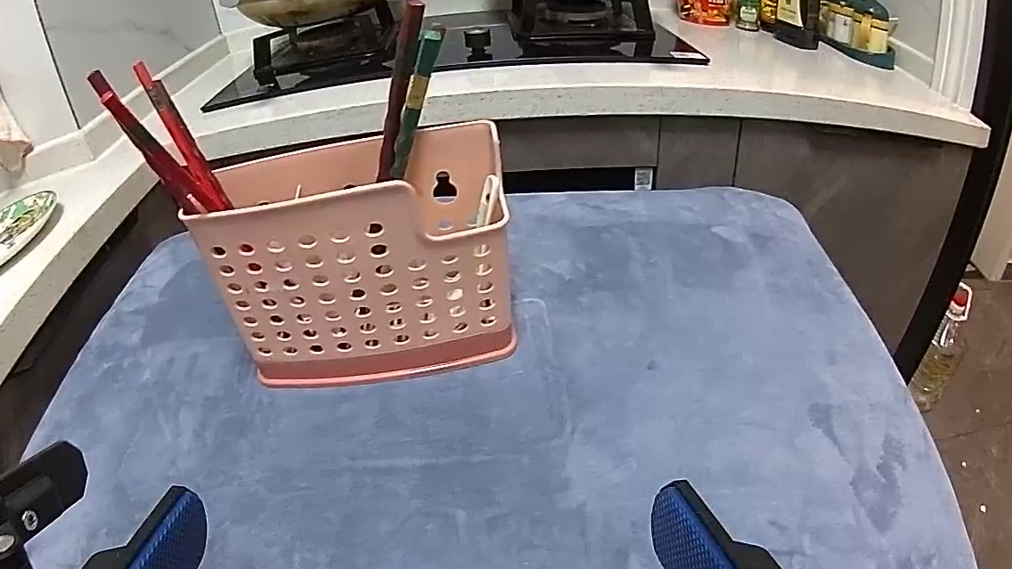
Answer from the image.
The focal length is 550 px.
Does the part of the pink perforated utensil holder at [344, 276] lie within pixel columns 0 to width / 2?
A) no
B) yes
B
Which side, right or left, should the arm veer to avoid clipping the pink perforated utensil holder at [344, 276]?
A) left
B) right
B
